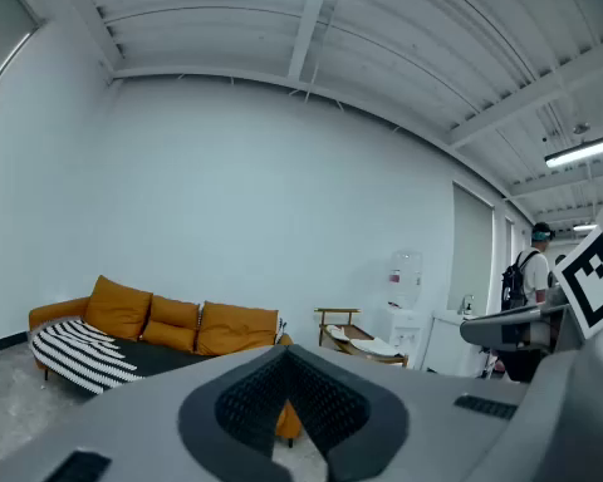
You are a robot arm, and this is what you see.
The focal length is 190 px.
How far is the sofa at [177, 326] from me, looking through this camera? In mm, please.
Roughly 1043 mm

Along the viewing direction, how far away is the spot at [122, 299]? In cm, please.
Roughly 94.1 cm

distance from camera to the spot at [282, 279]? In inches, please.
Roughly 56.2 in

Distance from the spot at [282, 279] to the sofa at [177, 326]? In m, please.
Roughly 0.826 m

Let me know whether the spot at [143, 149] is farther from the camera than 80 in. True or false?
False

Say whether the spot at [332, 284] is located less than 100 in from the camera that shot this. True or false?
True

